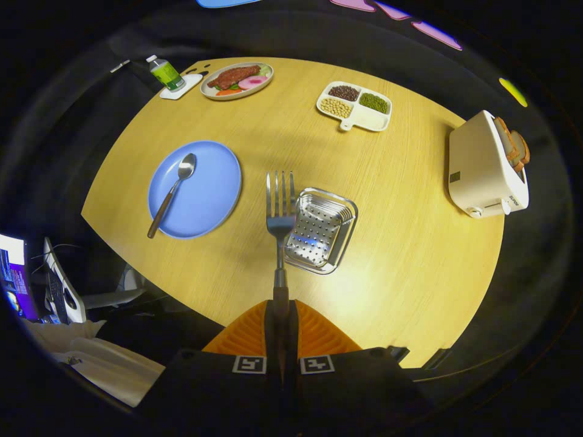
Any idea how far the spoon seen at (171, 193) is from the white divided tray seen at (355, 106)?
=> roughly 43.4 cm
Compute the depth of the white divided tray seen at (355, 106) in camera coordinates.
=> roughly 35.5 cm
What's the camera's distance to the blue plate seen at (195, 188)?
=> roughly 34.4 cm
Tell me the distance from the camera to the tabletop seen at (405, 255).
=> roughly 29.4 cm
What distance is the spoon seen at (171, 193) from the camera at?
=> roughly 32.9 cm
